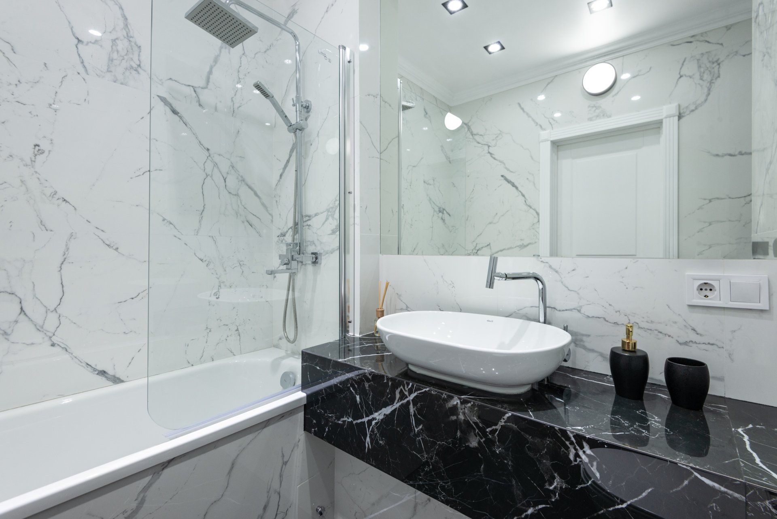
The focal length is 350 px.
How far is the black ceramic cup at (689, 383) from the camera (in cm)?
86.2
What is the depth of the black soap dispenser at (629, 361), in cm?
93.5
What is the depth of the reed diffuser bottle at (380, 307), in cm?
170.8
